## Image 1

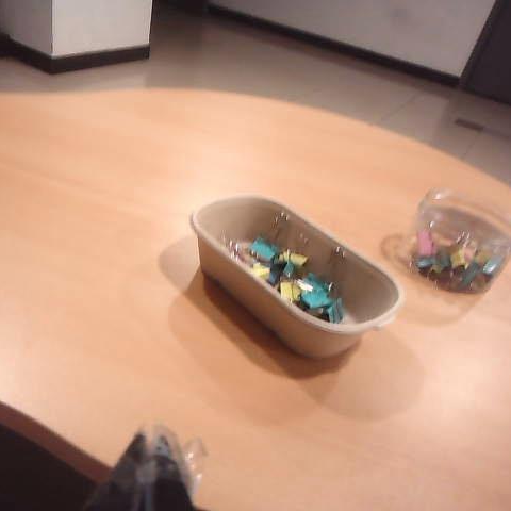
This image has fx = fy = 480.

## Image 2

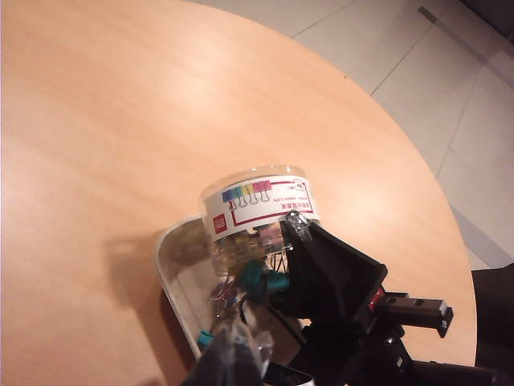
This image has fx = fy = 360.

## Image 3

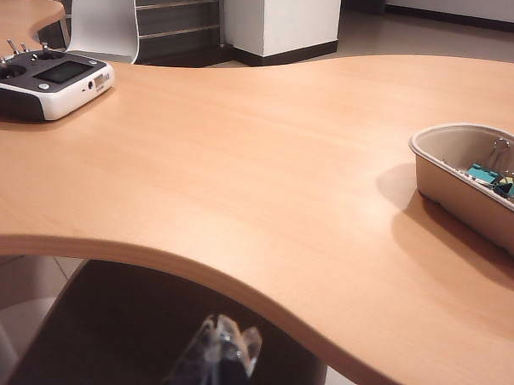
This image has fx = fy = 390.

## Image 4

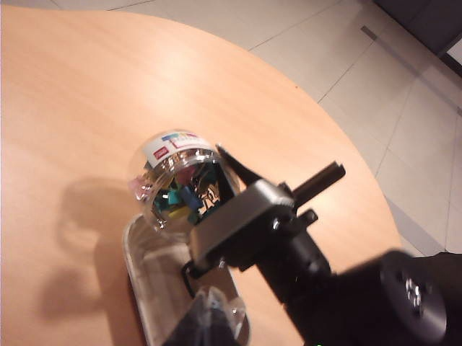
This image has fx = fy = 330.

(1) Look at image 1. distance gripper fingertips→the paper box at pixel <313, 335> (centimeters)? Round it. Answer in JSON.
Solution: {"estimate_cm": 27}
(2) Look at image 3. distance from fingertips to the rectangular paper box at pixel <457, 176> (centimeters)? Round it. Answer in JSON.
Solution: {"estimate_cm": 29}
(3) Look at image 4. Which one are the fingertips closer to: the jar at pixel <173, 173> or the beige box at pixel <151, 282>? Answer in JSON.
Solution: {"estimate": "jar"}
